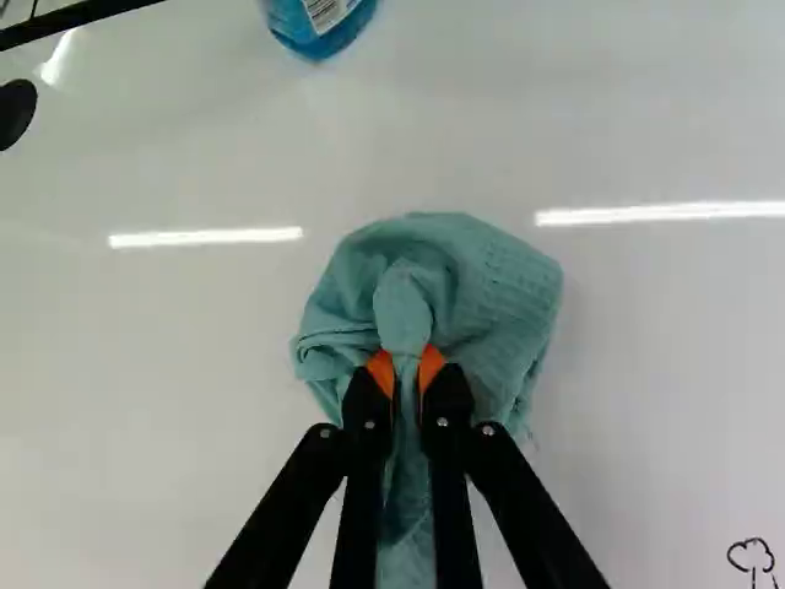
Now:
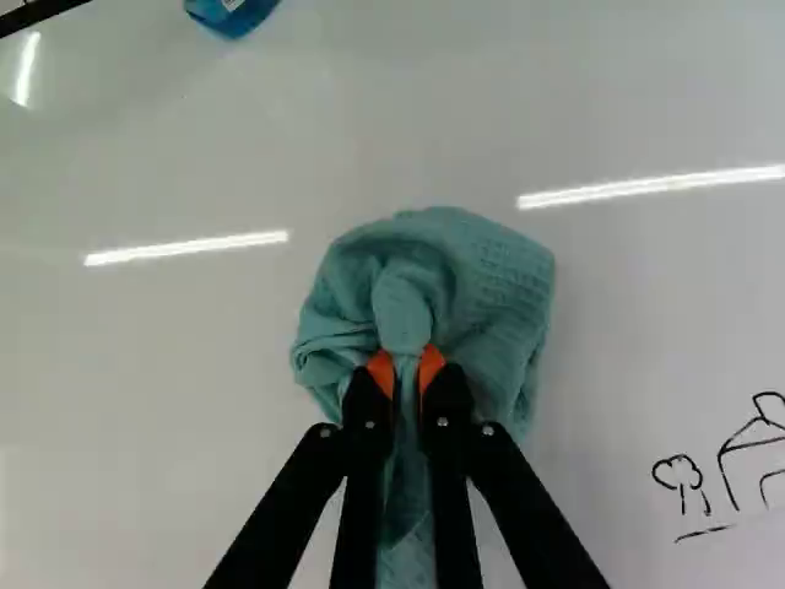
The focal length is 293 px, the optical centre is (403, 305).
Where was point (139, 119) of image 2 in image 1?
[209, 136]
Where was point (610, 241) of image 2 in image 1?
[705, 313]
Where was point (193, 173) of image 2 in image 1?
[265, 199]
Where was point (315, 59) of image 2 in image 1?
[401, 92]
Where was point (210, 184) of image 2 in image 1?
[282, 213]
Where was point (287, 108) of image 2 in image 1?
[369, 141]
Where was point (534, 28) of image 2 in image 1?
[633, 81]
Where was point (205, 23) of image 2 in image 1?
[291, 45]
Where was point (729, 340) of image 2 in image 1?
out of view
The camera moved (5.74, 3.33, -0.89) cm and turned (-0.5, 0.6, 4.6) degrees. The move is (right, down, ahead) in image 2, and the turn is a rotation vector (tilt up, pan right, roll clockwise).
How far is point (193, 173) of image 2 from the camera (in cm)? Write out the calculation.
Same point in image 1: (265, 199)
Lens distortion: small
Corrected for the turn = (265, 199) rotated by (0.5, -0.6, -4.6) degrees = (253, 207)
Shift in x = 253 − 193 = 60 px
Pixels from centre = 253 − 403 = -150 px
Depth = (focal length × move right − pixels from centre × move ahead) / shift = (293 × 5.74 − (-150) × (-0.89)) / 60 = (1681.82 − 133.5) / 60 = 1548.32 / 60 = 25.8 cm
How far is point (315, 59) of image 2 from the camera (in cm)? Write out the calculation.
Same point in image 1: (401, 92)
Lens distortion: small
Corrected for the turn = (401, 92) rotated by (0.5, -0.6, -4.6) degrees = (381, 89)
Shift in x = 381 − 315 = 66 px
Pixels from centre = 381 − 403 = -22 px
Depth = (focal length × move right − pixels from centre × move ahead) / shift = (293 × 5.74 − (-22) × (-0.89)) / 66 = (1681.82 − 19.58) / 66 = 1662.24 / 66 = 25.2 cm
